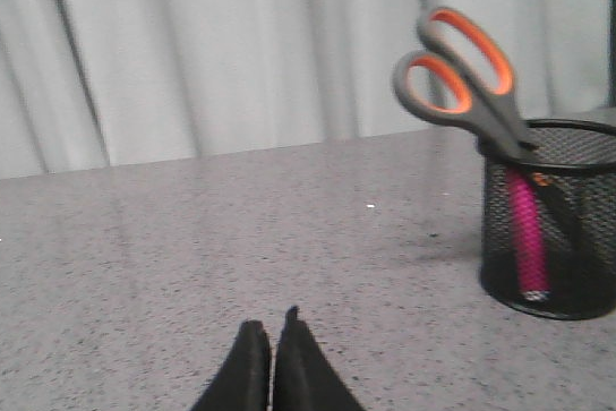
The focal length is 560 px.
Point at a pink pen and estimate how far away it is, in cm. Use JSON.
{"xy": [533, 281], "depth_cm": 32.6}
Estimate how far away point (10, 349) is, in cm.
34.5
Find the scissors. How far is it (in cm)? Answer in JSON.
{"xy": [485, 110], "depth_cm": 32.5}
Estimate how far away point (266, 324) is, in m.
0.346
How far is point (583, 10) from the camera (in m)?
0.684
